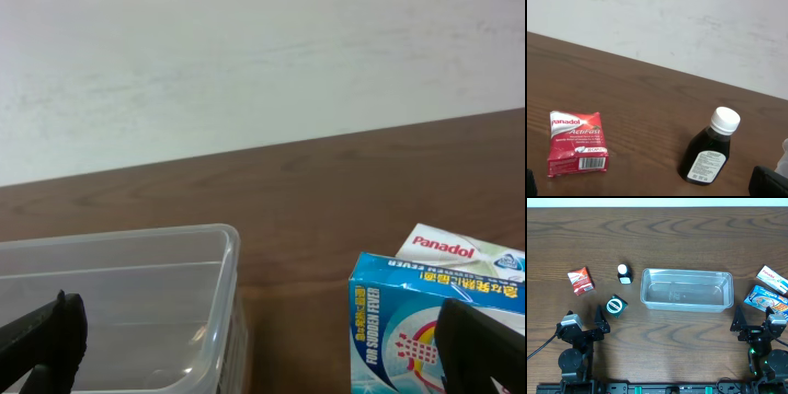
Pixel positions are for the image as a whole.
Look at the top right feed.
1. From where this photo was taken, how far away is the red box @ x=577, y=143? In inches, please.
10.5 inches.
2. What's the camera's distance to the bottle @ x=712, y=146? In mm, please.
277 millimetres.
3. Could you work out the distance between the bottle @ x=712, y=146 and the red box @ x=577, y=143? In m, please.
0.162 metres.
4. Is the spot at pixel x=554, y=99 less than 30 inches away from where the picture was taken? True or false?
True.
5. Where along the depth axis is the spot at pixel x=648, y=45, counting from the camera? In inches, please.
23.4 inches.
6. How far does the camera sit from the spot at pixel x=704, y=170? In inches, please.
11.7 inches.
